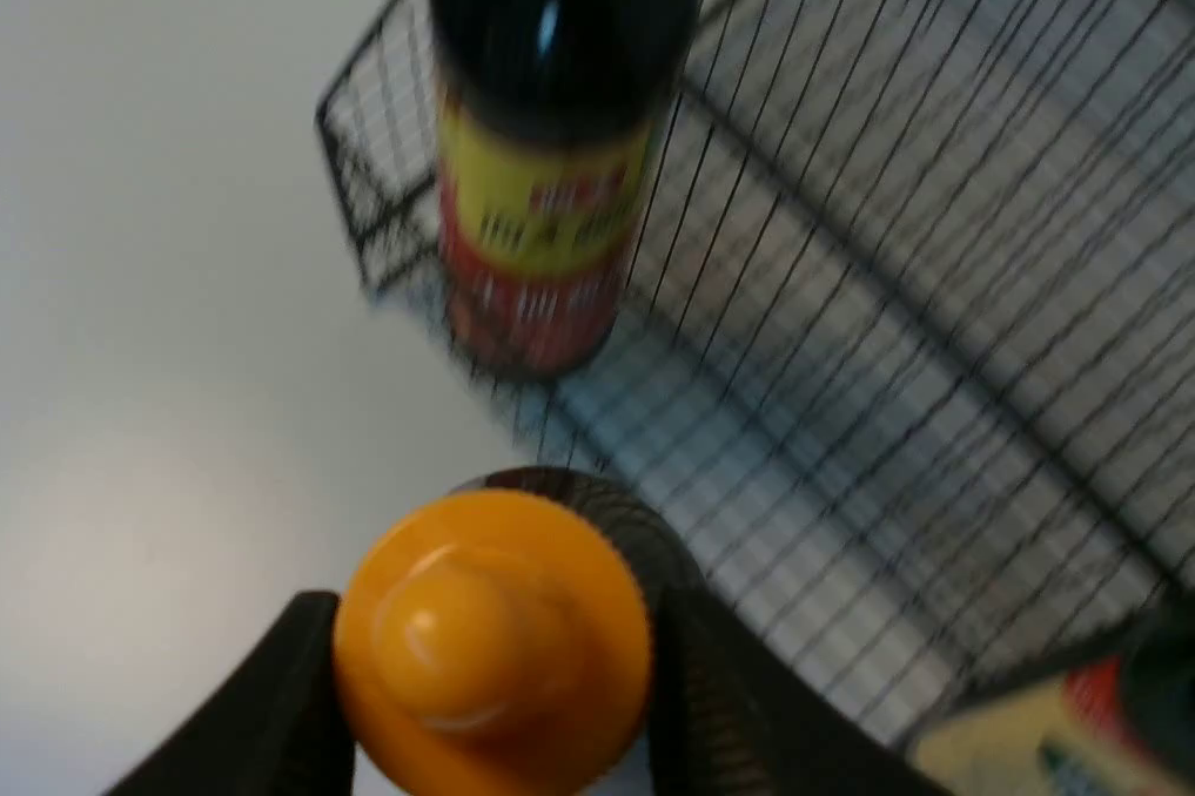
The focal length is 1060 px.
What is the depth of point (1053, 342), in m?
0.448
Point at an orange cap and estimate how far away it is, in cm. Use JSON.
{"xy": [492, 635], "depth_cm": 8.2}
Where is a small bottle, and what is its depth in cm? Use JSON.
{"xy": [561, 22], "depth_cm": 23.4}
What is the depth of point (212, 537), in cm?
43.9
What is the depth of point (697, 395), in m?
0.451
